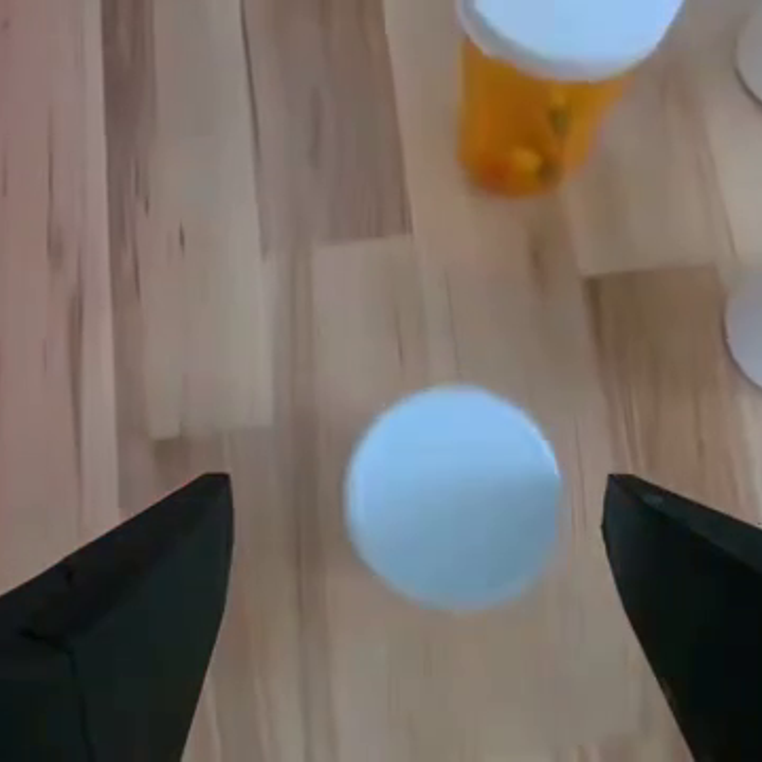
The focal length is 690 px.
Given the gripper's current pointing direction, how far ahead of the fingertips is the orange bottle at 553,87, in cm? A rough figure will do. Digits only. 6
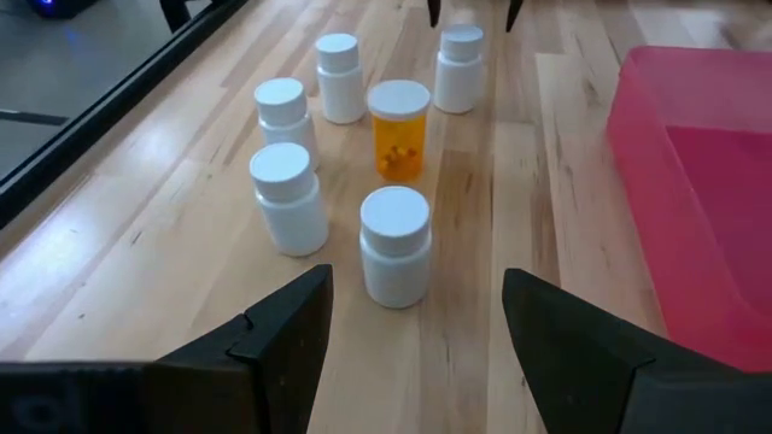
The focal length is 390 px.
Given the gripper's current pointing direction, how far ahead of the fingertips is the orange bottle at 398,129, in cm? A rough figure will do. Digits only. 19
